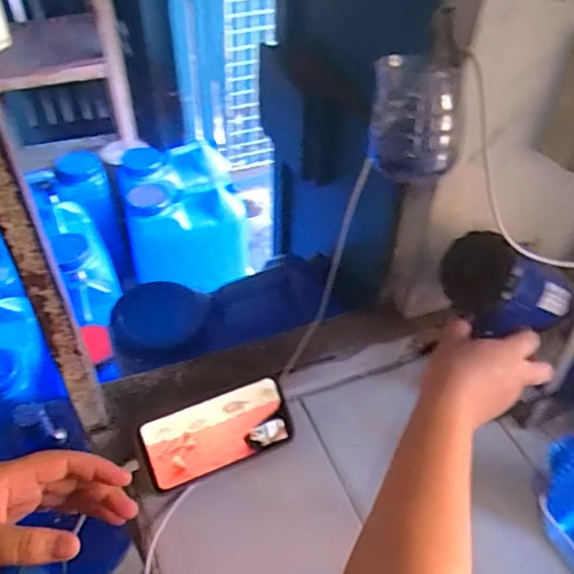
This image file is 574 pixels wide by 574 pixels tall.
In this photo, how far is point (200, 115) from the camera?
2.526 m

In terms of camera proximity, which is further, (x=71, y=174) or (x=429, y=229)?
(x=71, y=174)

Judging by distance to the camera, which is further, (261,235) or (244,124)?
(261,235)

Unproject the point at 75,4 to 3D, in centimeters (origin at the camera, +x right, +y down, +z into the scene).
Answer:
(-58.4, -78.2, 163.0)

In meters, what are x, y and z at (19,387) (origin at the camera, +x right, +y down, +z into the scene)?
(-0.516, 0.193, 1.137)

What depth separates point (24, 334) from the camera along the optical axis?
4.147 feet

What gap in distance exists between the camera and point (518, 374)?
502 mm

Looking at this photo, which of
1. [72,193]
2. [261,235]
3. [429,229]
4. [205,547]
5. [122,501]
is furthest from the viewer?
[261,235]

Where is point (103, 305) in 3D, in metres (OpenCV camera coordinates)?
(-0.408, 0.041, 1.308)

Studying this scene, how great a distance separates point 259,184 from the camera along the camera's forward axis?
2063 mm

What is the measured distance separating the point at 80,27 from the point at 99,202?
426mm

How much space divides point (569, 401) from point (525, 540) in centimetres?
20.0

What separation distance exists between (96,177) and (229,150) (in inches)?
21.93

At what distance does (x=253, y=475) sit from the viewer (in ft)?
1.988

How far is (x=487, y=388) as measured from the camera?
47.6 centimetres

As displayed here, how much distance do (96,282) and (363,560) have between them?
1.072 m

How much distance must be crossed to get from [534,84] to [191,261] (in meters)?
1.265

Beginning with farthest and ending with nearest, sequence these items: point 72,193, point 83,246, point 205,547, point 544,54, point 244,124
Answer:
point 244,124
point 72,193
point 83,246
point 205,547
point 544,54

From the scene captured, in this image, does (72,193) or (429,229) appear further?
(72,193)

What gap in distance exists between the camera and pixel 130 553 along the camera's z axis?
1.276 meters

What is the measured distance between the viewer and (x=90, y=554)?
123.0 cm

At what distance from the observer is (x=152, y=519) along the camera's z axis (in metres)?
0.579

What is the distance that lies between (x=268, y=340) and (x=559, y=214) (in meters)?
0.352
